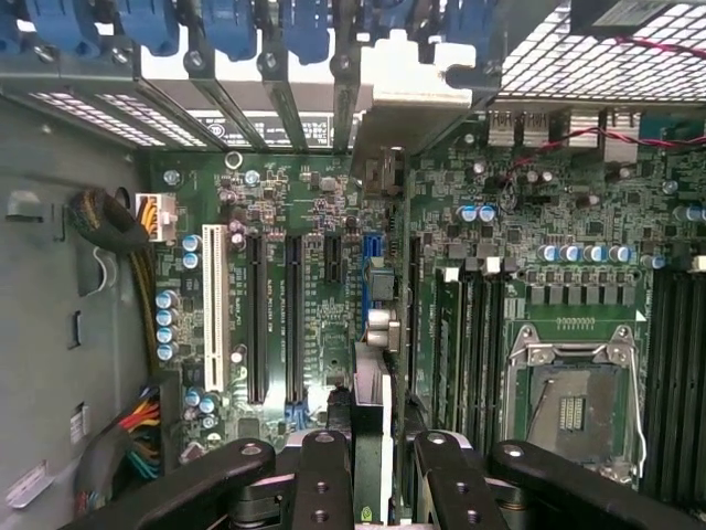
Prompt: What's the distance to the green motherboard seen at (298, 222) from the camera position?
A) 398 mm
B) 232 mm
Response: B

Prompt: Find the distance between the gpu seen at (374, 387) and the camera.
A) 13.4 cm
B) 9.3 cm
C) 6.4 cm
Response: A

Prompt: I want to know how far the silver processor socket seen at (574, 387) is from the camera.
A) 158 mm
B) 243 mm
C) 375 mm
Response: B

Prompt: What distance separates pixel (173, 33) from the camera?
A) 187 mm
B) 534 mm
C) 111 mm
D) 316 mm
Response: C

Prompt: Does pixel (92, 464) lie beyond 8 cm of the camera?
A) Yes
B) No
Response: A

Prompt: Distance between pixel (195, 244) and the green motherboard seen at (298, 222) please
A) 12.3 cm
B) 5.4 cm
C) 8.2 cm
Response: B

